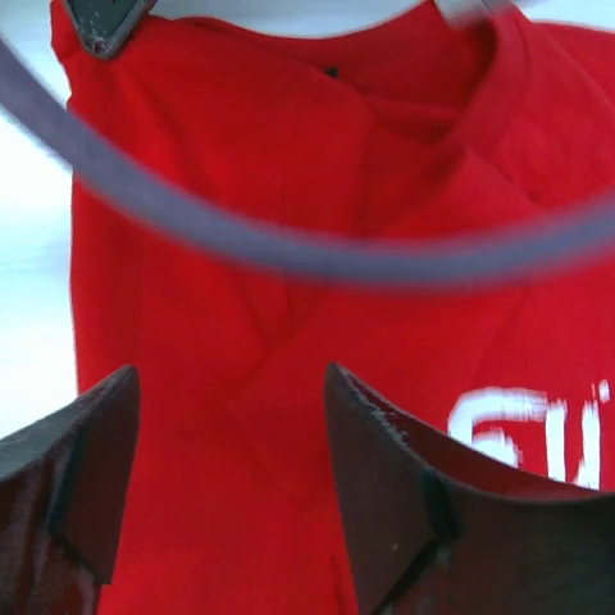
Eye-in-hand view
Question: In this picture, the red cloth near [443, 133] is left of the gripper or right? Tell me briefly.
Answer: Going by the photo, right.

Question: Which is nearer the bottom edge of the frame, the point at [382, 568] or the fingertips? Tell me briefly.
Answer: The point at [382, 568] is nearer the bottom of the frame than the fingertips.

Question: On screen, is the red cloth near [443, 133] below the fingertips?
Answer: No.

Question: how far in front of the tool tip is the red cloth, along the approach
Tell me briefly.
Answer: It's 13 cm.

